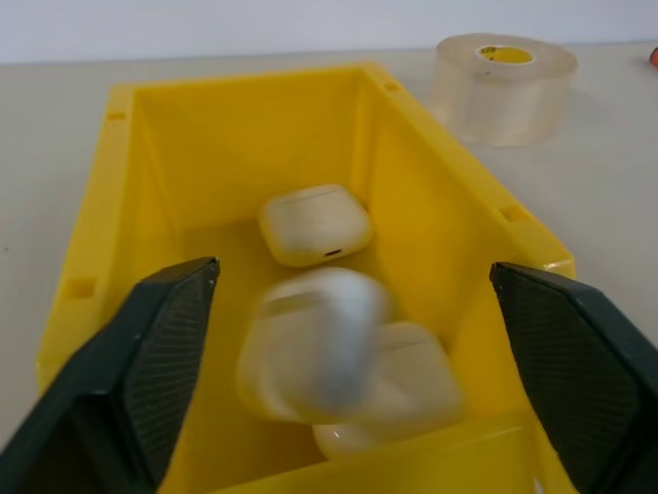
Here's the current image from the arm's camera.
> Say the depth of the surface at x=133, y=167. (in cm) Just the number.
14.3
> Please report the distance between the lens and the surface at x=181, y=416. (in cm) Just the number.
7.3
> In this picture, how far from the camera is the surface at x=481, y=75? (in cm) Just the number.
29.7
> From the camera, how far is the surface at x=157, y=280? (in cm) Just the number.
8.0
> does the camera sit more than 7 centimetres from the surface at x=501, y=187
yes
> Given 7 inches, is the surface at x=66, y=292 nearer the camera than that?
yes
